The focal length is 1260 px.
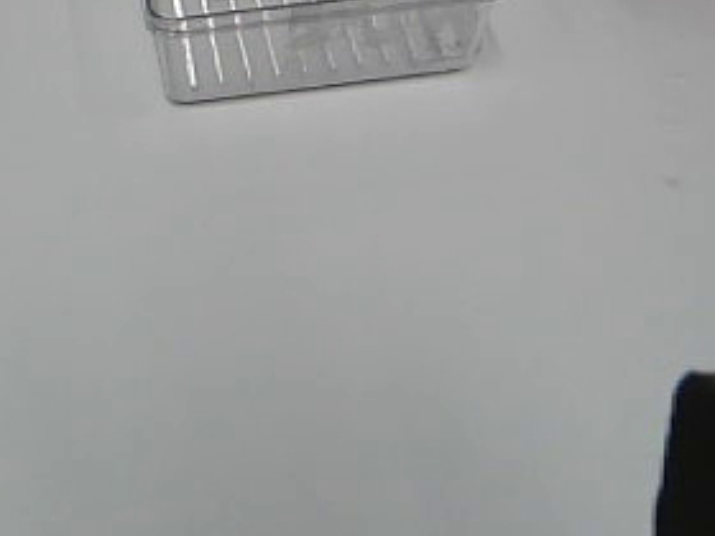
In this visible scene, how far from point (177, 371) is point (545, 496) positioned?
118mm

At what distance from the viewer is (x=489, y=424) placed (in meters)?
0.409

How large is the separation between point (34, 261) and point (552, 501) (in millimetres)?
184

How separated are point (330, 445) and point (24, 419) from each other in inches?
3.78

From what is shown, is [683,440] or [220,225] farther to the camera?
[220,225]

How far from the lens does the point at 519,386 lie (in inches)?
16.46

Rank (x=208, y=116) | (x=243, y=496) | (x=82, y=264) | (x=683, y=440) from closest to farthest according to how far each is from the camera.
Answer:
(x=683, y=440), (x=243, y=496), (x=82, y=264), (x=208, y=116)

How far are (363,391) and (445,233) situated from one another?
71 mm

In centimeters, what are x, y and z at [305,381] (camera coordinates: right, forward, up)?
(-1.7, 41.1, -3.6)

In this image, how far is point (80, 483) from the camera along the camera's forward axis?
0.383m

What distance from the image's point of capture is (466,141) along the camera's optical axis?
47.6cm

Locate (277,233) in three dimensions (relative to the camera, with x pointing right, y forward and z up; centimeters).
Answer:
(-2.8, 44.4, 1.2)

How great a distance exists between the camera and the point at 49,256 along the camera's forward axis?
42.9 centimetres

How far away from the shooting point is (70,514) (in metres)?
0.377

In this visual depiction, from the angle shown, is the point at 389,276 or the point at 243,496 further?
the point at 389,276

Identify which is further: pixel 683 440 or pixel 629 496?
pixel 629 496

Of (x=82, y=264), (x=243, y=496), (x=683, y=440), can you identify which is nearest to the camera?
(x=683, y=440)

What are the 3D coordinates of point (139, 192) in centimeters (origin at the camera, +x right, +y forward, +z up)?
(-7.8, 44.8, 2.7)

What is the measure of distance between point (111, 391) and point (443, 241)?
0.419 feet

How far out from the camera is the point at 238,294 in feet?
1.403

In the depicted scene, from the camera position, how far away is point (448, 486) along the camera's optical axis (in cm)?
39.6

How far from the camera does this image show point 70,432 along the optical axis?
39.2cm

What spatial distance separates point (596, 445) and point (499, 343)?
43 mm
